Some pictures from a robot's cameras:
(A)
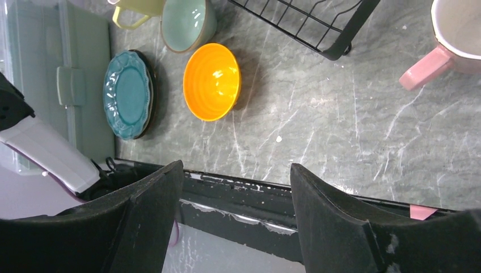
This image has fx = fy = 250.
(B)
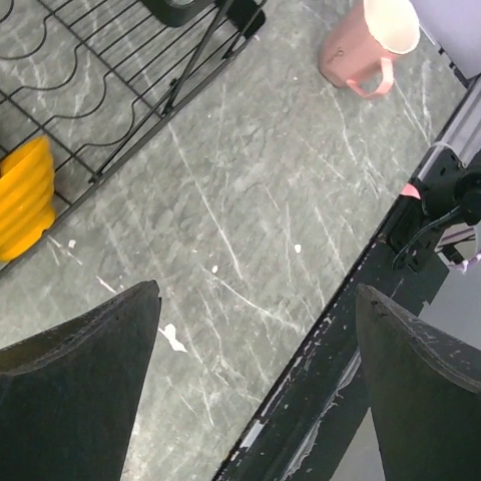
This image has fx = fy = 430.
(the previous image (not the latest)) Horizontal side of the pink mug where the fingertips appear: left
